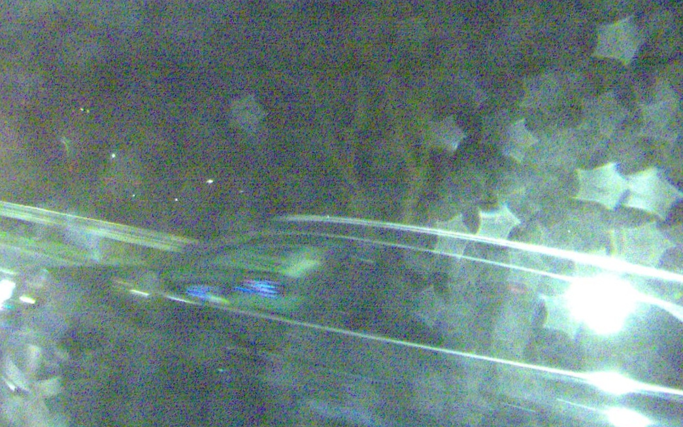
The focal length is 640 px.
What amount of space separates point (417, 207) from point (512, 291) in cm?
1058

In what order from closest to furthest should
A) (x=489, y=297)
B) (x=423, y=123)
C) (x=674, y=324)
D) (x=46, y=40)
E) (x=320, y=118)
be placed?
1. (x=674, y=324)
2. (x=489, y=297)
3. (x=423, y=123)
4. (x=320, y=118)
5. (x=46, y=40)

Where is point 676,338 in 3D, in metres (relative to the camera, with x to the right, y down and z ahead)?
(1.24, 0.44, 2.49)

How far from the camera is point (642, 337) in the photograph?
245cm

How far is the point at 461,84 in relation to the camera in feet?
63.1

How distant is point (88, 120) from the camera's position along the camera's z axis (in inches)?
804

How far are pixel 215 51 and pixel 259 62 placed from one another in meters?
1.49

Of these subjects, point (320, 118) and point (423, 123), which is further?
point (320, 118)

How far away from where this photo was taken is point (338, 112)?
15.7m

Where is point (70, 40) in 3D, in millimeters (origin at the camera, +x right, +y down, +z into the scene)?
(-14281, -8740, 32914)

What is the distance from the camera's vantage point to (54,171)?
724 inches

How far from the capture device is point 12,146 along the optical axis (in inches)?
762

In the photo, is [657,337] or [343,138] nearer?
[657,337]

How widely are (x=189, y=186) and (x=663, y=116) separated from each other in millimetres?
10767

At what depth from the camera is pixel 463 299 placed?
267 cm

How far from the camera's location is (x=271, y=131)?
15413 millimetres

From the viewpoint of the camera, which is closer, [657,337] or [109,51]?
[657,337]

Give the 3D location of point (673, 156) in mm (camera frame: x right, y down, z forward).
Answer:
(6590, -1102, 13314)

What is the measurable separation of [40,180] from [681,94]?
55.5 ft

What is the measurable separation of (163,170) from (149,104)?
1.92 meters

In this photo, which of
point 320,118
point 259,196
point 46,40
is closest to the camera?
point 320,118

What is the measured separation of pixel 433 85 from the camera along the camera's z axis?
13042 mm

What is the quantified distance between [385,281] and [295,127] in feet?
42.8
